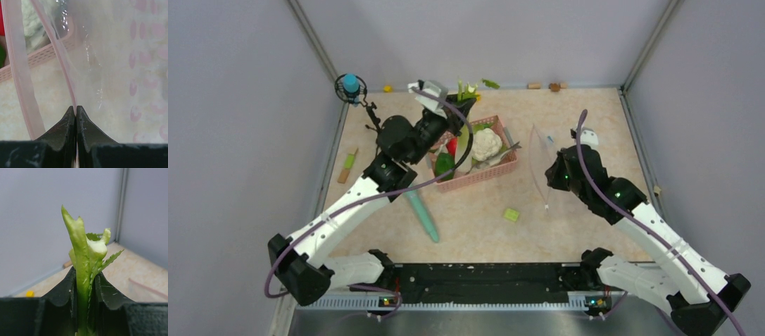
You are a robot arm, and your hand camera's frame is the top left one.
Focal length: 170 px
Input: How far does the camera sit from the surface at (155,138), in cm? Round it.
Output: 32 centimeters
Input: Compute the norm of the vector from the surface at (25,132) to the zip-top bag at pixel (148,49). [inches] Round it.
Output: 13 inches
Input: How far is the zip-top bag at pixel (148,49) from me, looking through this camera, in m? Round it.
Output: 0.33 meters
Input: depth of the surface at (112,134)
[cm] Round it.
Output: 34 centimeters
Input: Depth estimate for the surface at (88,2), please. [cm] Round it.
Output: 36 centimeters
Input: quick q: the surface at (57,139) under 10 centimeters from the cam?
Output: yes
